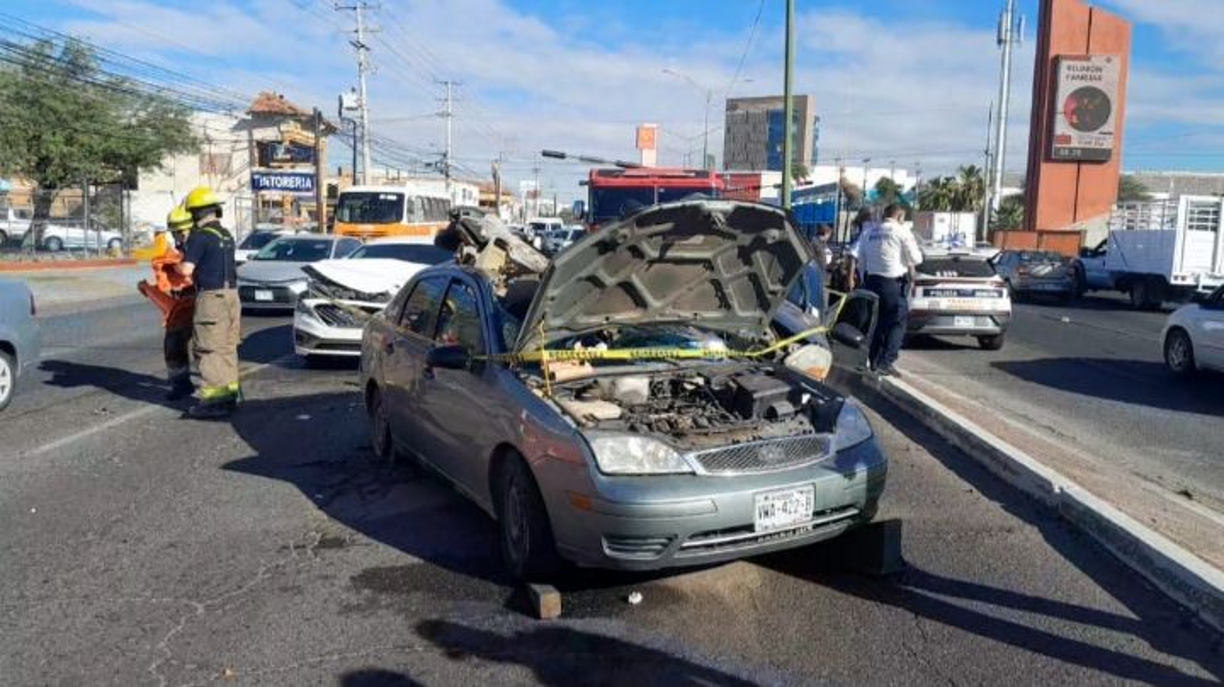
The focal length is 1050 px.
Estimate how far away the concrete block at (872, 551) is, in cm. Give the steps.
Endpoints: (839, 547), (903, 547)
Real span ≈ 30.9 cm
Span in the image = 903 - 839 = 64 px
Depth = focal length × real span / span in the image = 1050 × 30.9 / 64 = 507.0 cm
